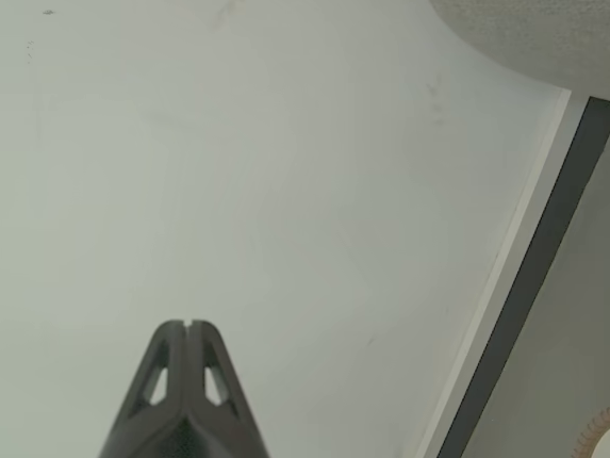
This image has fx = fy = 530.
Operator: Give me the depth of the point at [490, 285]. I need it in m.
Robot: 0.696
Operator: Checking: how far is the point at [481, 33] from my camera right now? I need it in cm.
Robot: 36.6
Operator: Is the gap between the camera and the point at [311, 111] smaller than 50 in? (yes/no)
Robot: yes
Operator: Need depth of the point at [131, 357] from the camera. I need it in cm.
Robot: 58.8
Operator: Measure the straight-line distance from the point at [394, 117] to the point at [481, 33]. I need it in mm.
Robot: 226
